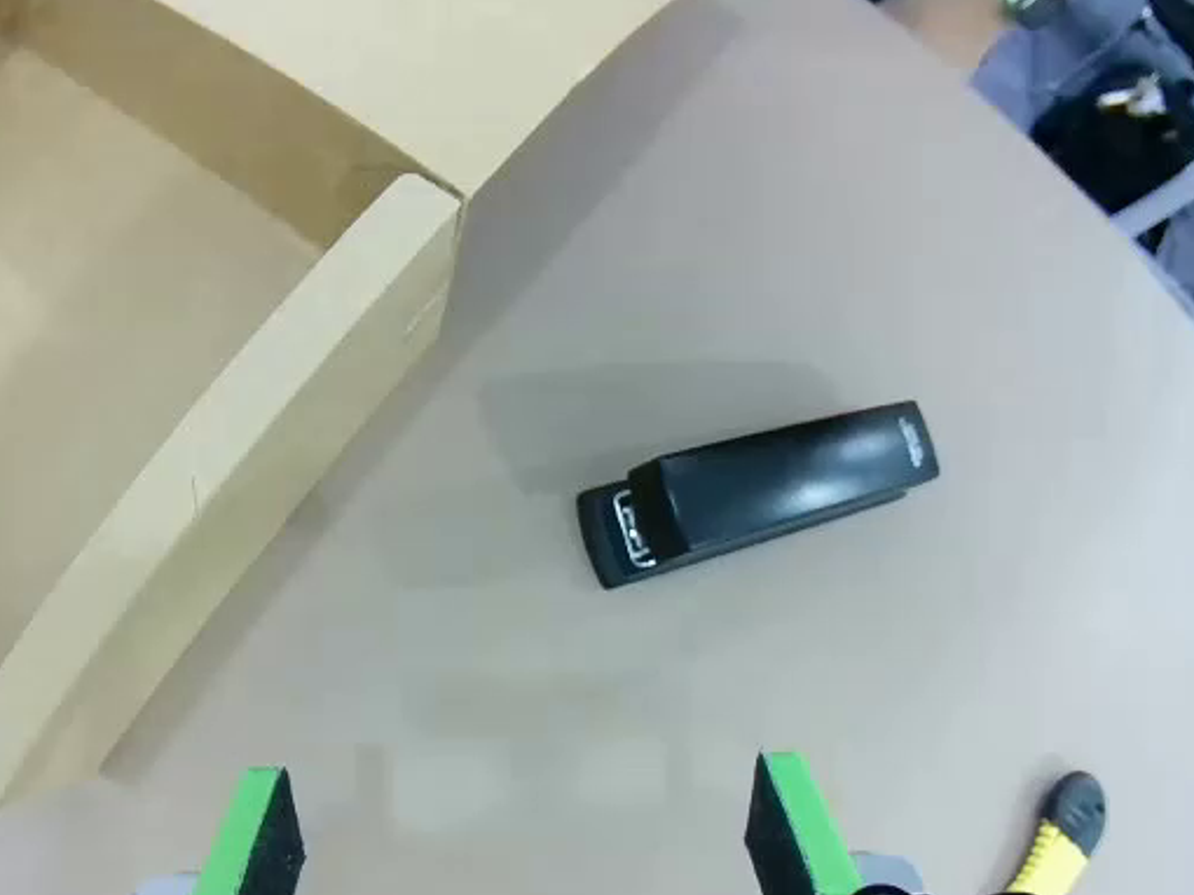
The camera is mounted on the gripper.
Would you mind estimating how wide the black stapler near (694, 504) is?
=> About 2.9cm, judging by the image.
